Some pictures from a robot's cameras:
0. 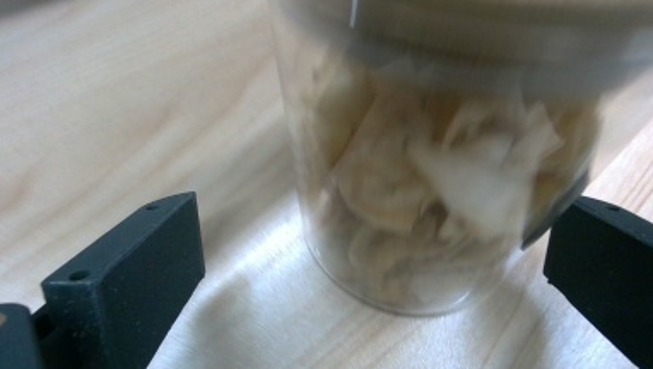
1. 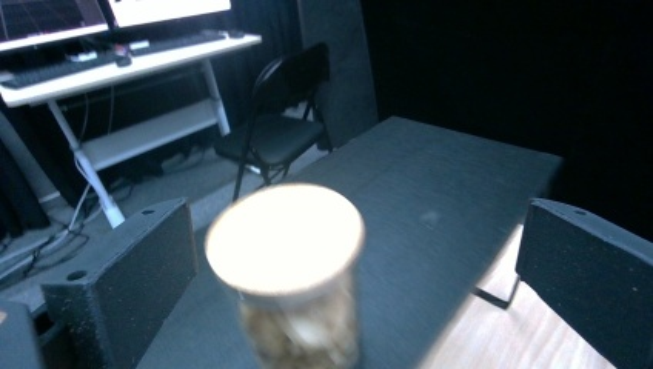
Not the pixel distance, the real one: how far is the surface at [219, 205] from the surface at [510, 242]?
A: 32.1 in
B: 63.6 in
B: 63.6 in
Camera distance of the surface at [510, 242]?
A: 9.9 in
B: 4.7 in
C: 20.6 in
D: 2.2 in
C: 20.6 in
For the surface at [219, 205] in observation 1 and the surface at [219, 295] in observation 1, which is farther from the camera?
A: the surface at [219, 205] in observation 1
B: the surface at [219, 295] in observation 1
A: the surface at [219, 205] in observation 1
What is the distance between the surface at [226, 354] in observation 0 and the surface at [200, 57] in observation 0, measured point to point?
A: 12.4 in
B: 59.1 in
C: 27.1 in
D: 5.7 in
D: 5.7 in
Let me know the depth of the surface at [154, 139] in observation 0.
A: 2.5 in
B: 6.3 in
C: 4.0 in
B: 6.3 in
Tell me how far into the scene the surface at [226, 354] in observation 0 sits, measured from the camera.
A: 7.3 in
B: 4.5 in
B: 4.5 in
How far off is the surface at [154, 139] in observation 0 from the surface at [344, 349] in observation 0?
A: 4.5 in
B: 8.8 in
A: 4.5 in
